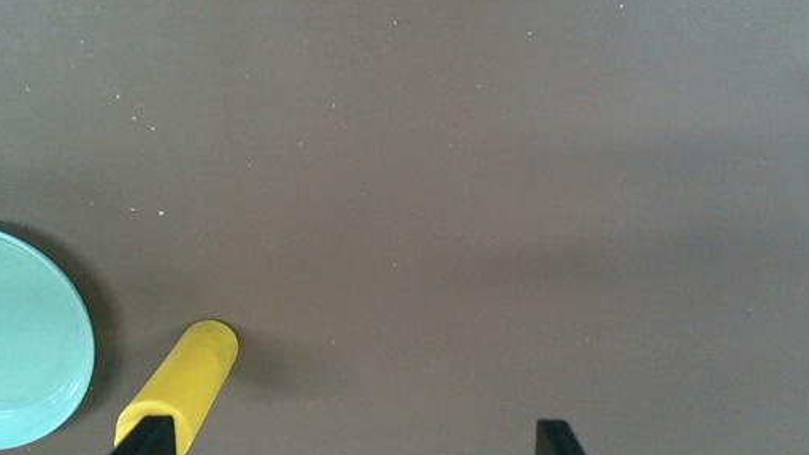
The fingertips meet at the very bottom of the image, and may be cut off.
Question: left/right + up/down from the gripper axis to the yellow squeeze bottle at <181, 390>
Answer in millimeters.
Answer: left 135 mm, down 89 mm

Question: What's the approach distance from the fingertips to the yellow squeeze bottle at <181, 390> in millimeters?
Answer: 238 mm

